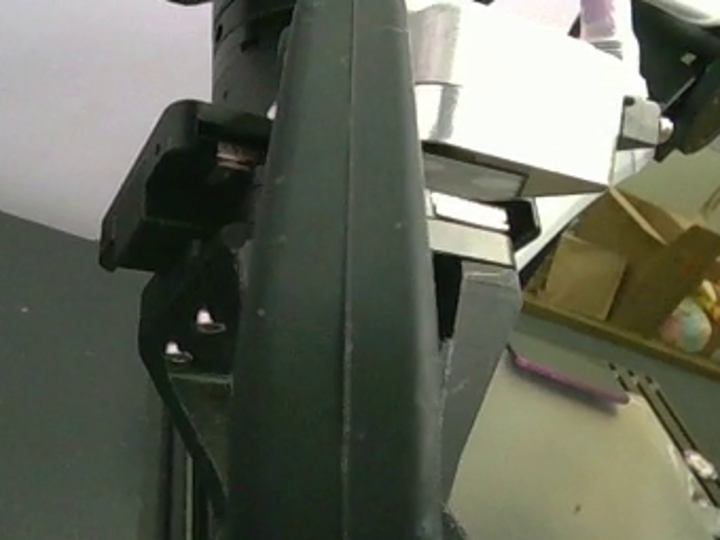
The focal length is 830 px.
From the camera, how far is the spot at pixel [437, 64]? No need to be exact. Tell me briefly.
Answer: Somewhere near 136 millimeters.
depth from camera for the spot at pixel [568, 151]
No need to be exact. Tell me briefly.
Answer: It's 140 millimeters away.
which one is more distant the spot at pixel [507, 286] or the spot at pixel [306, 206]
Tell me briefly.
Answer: The more distant is the spot at pixel [507, 286].
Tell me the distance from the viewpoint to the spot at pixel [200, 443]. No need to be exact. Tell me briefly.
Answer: About 196 millimeters from the camera.
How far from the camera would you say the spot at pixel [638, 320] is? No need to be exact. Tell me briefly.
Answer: I'd say 3243 millimeters.
